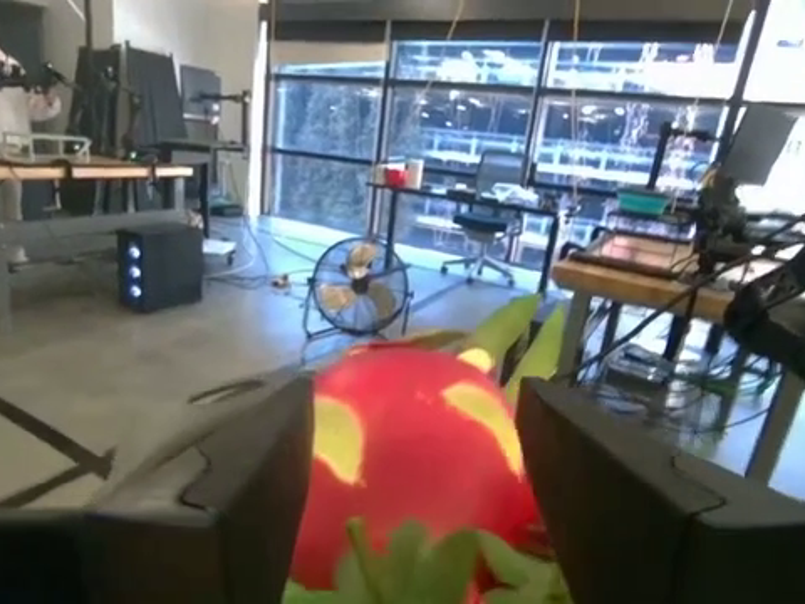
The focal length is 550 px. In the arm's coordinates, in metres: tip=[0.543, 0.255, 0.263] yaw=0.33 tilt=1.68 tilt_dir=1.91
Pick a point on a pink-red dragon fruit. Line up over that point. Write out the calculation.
Pink-red dragon fruit: pixel (415, 443)
Spot straight below the gripper: (412, 520)
Offset right in the picture: about 0.000 m
Offset up in the picture: about 0.016 m
Picture right, in the arm's axes = (cos(yaw), sin(yaw)) = (cos(0.33), sin(0.33)) = (0.946, 0.324)
Picture up, in the arm's axes = (-sin(yaw), cos(yaw)) = (-0.324, 0.946)
Move = offset right * picture right + offset up * picture up = 0.000 * (0.946, 0.324) + 0.016 * (-0.324, 0.946) = (-0.005, 0.015) m
Goal = tip + move = (0.543, 0.255) + (-0.005, 0.015) = (0.538, 0.270) m
Distance to move = sqrt((-0.005)^2 + 0.015^2) = 0.016 m
Already lined up (within 0.02 m)? 0.016 < 0.02, so yes
